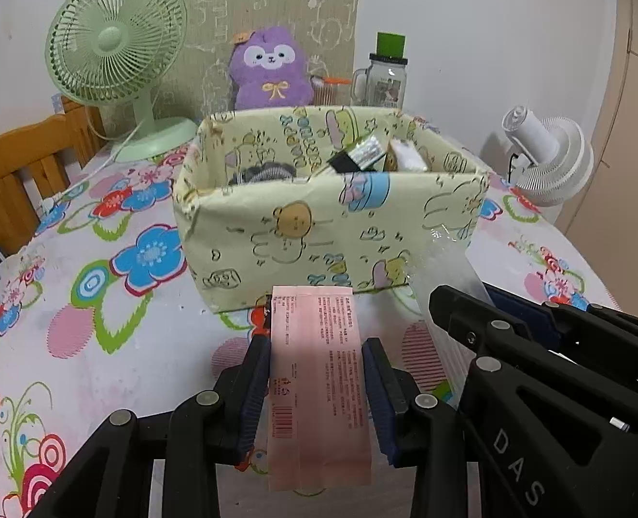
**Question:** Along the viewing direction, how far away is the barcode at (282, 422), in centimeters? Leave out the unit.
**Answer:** 9.9

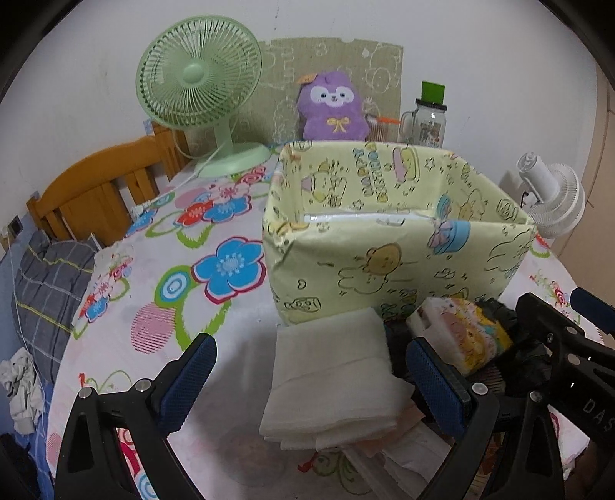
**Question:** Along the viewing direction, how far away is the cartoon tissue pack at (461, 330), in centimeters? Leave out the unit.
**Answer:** 10.5

